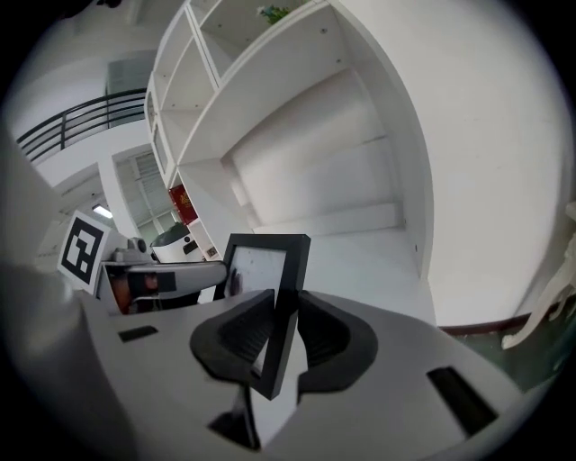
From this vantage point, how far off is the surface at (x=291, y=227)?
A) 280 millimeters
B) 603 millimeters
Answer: B)
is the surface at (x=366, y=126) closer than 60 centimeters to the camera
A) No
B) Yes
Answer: B)
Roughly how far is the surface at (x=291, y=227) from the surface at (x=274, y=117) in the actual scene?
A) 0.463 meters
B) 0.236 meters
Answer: A)
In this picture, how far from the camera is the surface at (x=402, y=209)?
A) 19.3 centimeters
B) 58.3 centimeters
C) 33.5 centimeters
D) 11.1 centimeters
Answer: C)
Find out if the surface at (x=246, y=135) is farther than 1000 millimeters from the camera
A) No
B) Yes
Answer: A)
